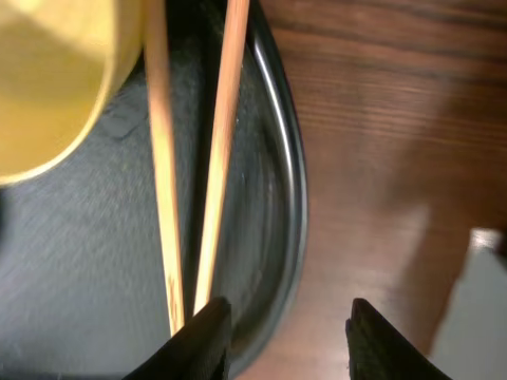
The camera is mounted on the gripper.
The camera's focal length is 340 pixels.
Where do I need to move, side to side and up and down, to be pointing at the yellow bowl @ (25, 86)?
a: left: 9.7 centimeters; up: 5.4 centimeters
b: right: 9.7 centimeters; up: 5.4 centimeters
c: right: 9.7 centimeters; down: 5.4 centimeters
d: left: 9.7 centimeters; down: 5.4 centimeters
a
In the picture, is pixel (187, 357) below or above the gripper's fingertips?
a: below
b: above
a
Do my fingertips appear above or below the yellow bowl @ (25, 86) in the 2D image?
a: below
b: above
a
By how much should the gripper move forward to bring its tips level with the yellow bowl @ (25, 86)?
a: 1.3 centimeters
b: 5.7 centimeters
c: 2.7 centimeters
b
